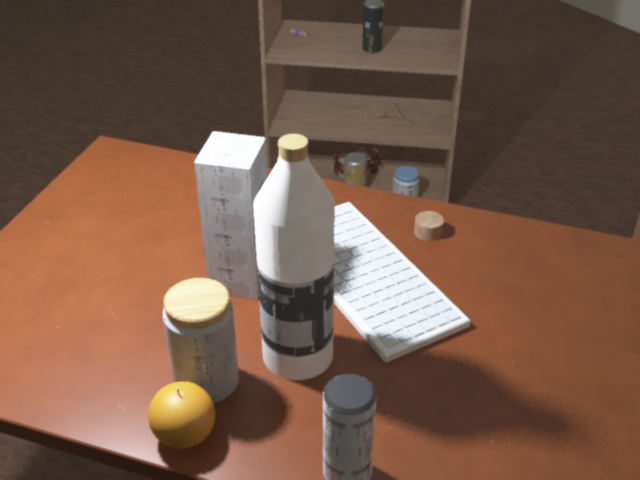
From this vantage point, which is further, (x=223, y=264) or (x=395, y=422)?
(x=223, y=264)

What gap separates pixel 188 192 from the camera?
1.357 meters

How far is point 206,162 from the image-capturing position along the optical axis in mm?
1039

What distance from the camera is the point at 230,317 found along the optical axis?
96.1cm

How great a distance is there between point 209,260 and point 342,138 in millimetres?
1309

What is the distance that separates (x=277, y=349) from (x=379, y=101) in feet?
5.371

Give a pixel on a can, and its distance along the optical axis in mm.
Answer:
[348, 428], 849 mm

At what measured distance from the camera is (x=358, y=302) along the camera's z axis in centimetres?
113.0

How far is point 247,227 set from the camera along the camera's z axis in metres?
1.085

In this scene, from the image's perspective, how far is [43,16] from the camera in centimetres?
359.6

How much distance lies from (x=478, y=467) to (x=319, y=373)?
0.730 feet

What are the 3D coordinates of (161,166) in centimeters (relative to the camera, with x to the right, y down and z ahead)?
(-26.0, -12.1, 141.5)

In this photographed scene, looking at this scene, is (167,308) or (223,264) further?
(223,264)

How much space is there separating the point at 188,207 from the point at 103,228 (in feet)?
0.432

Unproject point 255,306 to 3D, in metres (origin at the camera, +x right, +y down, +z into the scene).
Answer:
(-0.086, 0.089, 1.149)

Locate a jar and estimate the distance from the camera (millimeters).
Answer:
(202,336), 941 millimeters

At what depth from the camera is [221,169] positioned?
3.406ft

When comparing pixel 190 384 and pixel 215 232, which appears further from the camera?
pixel 215 232

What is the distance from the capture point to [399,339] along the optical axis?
107.7 centimetres
